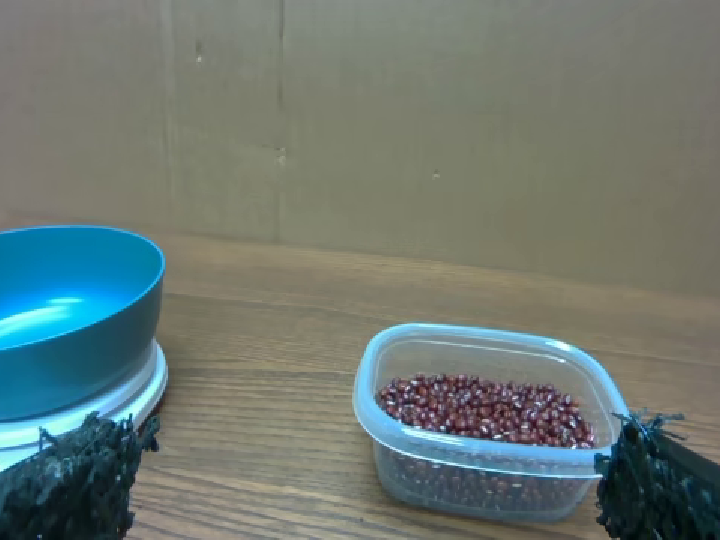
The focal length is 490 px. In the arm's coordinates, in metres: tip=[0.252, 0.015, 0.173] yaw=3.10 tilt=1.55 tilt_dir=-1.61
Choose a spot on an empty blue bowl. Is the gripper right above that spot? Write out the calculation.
Empty blue bowl: at (24, 318)
Going straight down, the gripper lands: below the picture
Gap right in the picture ≈ -0.259 m
Gap up in the picture ≈ 0.240 m
Picture right, in the arm's axes = (cos(yaw), sin(yaw)) = (cos(3.10), sin(3.10)) = (-0.999, 0.042)
Picture up, in the arm's axes = (-sin(yaw), cos(yaw)) = (-0.042, -0.999)
Move = gap right × picture right + gap up × picture up = -0.259 × (-0.999, 0.042) + 0.240 × (-0.042, -0.999) = (0.249, -0.251) m
Target = tip + move = (0.252, 0.015) + (0.249, -0.251) = (0.501, -0.236) m
Length of the move = √(0.249² + (-0.251)²) = 0.354 m
Lined up (within 0.02 m)? 0.354 ≥ 0.02, so no
